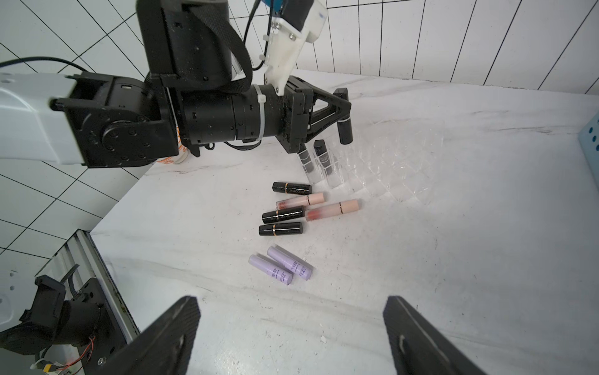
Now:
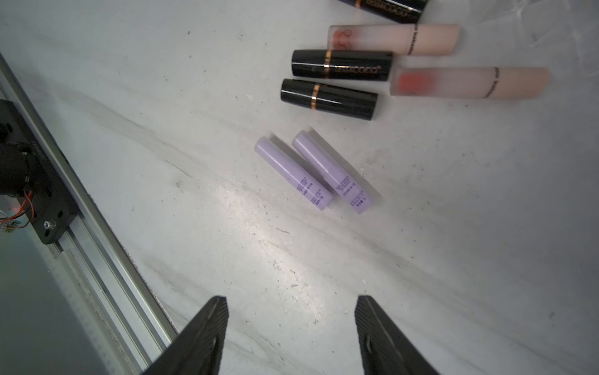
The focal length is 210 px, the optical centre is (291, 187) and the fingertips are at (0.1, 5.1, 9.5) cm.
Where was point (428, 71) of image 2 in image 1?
[317, 209]
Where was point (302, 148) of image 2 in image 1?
[272, 254]
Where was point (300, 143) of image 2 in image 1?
[270, 252]
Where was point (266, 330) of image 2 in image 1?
out of view
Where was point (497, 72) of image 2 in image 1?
[340, 203]
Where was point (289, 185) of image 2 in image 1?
[269, 277]
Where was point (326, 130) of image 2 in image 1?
[283, 244]
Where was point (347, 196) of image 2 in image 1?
[297, 271]
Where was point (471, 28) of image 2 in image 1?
[330, 191]
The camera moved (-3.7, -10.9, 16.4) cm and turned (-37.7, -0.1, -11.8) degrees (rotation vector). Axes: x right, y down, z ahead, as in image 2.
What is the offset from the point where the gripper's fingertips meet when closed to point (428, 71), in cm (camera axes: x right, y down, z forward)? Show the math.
Match in image 1: (317, 209)
Lens distortion: small
Corrected for the turn = (317, 209) rotated by (37.7, 0.1, 11.8) degrees = (332, 65)
Shift in x = 332 - 428 = -96 px
Pixels from centre = 332 - 291 = 41 px
Depth = (focal length · move right - pixels from centre · move ahead) / shift = (210 · (-3.7) - 41 · 16.4) / (-96) = (-777 - 672.4) / (-96) = -1449.4 / (-96) = 15.1 cm
Right of the camera ≈ 9.9 cm
Down from the camera ≈ -7.8 cm
Offset = (right, down, depth) - fingertips = (9.9, -7.8, 15.1) - (0.1, 5.1, 9.5) = (9.8, -12.9, 5.6) cm
Would closing now pinch that exact spot? no
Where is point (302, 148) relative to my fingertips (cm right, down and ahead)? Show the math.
Match in image 1: (272, 254)
Lens distortion: small, but non-square pixels can throw off triangulation
Depth by eye ≈ 17.9 cm
Right of the camera ≈ 0.9 cm
Down from the camera ≈ -3.1 cm
Offset = (right, down, depth) - fingertips = (0.9, -3.1, 17.9) - (0.1, 5.1, 9.5) = (0.8, -8.2, 8.4) cm
Would closing now pinch that exact spot? no
